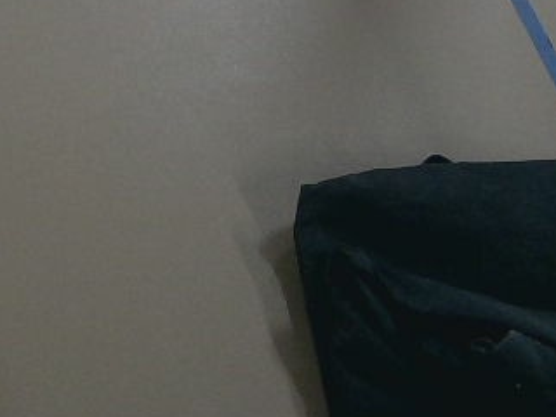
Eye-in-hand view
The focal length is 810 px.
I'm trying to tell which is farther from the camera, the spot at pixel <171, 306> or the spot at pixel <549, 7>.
The spot at pixel <549, 7>
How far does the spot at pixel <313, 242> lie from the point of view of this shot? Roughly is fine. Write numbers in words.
Three hundred twenty-two millimetres
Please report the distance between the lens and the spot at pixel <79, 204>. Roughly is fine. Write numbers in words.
Three hundred fifteen millimetres
